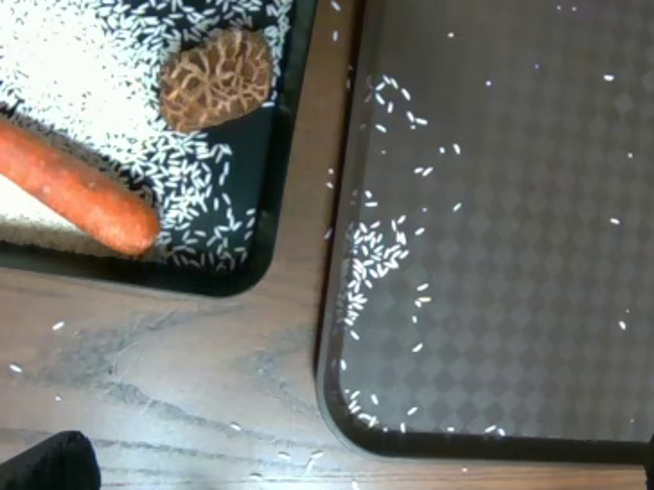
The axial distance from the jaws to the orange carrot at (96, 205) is 18.5 cm.
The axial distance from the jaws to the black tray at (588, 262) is 25.8 cm.
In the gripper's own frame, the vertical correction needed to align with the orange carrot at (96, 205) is 2.8 cm down.
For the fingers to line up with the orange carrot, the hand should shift 13.1 cm to the left.
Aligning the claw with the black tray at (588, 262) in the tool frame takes 13.5 cm to the right and 9.5 cm down.
